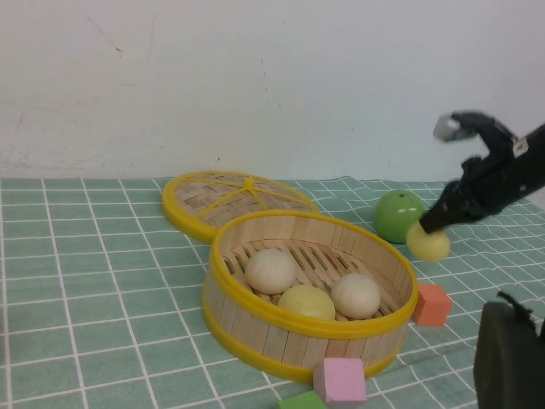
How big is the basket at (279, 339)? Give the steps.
Real size ~ 19.8 cm
Opposite edges: (209, 269), (407, 326)
Apparent size = sqrt((407 - 209)**2 + (326 - 269)**2) = 206 px
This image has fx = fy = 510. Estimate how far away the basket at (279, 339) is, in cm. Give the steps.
Distance from the camera = focal length * real size / apparent size = 510 * 19.8 / 206 = 49.0 cm
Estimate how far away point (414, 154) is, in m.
1.046
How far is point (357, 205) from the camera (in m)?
0.886
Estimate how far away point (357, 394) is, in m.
0.424
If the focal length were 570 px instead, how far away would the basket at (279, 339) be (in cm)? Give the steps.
Distance from the camera = focal length * real size / apparent size = 570 * 19.8 / 206 = 54.8 cm
